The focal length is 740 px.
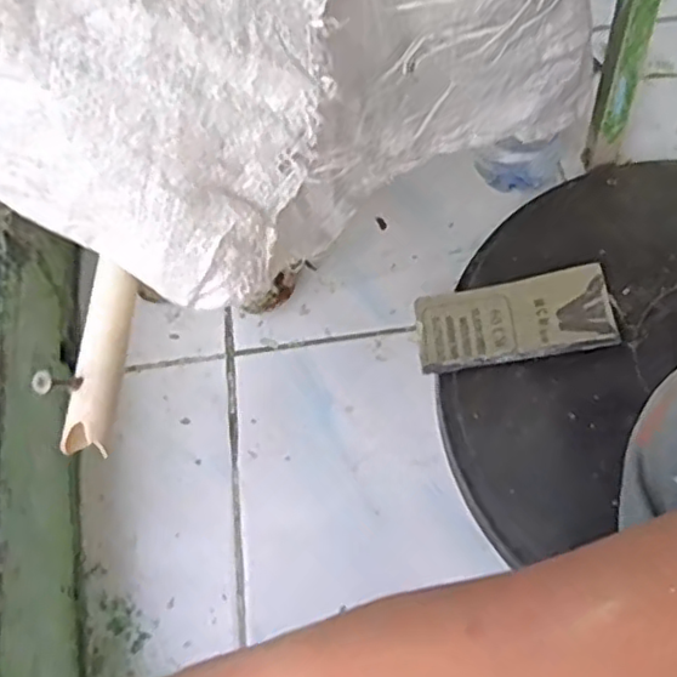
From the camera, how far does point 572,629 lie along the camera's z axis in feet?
0.793

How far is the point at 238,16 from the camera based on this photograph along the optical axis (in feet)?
0.954

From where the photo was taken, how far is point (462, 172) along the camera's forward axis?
0.642 m

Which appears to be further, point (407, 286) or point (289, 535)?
point (407, 286)

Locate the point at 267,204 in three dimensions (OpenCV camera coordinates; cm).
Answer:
(-3.4, -6.5, 35.9)

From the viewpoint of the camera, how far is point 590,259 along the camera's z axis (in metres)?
0.548

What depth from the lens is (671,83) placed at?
67.2cm

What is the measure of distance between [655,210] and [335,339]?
0.267 m

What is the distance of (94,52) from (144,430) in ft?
1.131

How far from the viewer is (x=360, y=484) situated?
53.5cm

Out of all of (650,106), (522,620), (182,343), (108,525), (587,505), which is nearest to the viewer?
(522,620)

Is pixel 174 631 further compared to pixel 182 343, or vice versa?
pixel 182 343

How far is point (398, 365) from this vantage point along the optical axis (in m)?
0.569

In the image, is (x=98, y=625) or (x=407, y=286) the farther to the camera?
(x=407, y=286)

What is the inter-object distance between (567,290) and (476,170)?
0.522 feet

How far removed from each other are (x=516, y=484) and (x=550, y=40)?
0.291 meters

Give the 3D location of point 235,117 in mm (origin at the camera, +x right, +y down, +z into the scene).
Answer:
(-43, -93, 311)

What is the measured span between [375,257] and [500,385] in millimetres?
168

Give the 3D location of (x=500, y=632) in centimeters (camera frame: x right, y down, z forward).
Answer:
(5.3, 9.7, 24.6)

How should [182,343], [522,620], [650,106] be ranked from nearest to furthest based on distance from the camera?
[522,620]
[182,343]
[650,106]

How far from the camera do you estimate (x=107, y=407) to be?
0.354m

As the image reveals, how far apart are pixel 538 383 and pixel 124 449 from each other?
30.7cm

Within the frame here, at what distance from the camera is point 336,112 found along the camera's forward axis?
1.647ft
